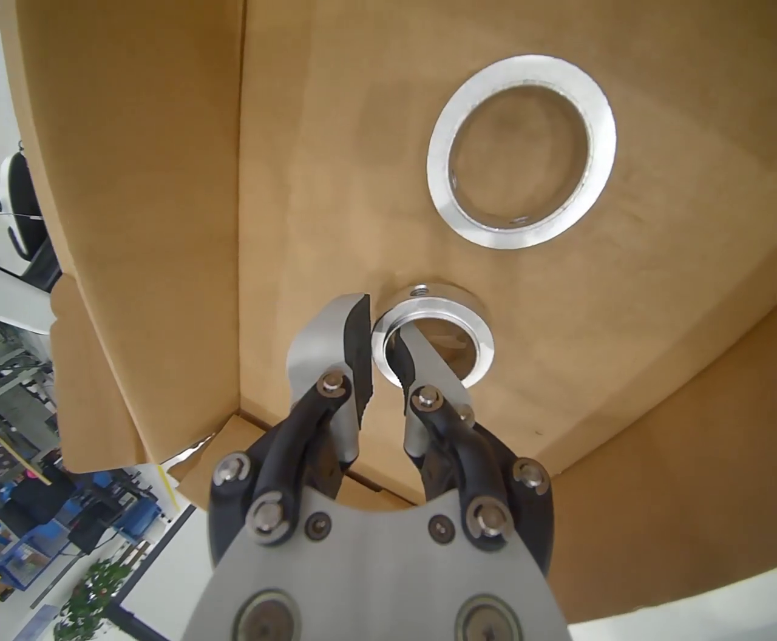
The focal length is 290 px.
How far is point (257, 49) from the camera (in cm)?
9.6
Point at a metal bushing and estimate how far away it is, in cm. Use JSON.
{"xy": [554, 74], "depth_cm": 6.6}
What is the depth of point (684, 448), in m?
0.097
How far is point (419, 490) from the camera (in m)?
0.197
